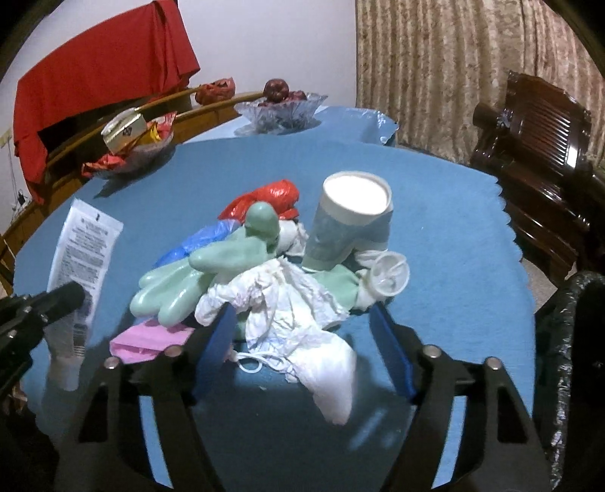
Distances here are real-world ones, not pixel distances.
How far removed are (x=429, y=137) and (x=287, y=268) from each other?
2204 mm

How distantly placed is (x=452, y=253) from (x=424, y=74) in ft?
6.933

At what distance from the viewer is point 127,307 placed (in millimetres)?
180

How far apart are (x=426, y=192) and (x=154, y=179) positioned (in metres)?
0.537

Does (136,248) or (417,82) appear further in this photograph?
(417,82)

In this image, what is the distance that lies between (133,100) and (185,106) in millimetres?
369

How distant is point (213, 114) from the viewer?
3.537 ft

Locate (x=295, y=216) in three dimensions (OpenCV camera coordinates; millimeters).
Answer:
(-9, -33, 246)

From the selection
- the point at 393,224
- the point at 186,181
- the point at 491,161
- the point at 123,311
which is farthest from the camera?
the point at 491,161

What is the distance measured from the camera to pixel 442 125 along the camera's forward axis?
5.083ft

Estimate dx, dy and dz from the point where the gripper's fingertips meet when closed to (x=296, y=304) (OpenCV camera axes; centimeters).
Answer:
(-0.5, -0.4, 0.1)

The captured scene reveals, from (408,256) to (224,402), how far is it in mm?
199

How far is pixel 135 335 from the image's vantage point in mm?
118

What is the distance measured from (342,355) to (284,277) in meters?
0.059

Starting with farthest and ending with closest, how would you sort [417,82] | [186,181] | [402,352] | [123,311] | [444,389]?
[417,82]
[186,181]
[123,311]
[402,352]
[444,389]

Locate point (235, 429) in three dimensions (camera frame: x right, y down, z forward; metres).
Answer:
(-0.043, 0.114, 0.107)

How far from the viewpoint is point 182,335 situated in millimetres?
125

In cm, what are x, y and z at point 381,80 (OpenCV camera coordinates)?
(76.6, -164.5, 174.4)

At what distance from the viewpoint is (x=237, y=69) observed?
1305 millimetres

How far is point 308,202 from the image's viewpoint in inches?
11.30

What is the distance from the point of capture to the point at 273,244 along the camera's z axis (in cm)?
16.9

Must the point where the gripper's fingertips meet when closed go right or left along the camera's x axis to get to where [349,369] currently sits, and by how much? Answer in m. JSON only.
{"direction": "right", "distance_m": 0.026}

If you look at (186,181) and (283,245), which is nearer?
(283,245)

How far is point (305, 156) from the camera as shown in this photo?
15.61 inches

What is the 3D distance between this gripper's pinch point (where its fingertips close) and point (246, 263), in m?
0.045

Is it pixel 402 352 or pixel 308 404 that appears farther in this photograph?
pixel 308 404

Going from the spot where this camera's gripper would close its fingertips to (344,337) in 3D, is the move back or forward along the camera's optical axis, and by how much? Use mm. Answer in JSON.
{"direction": "forward", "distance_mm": 25}
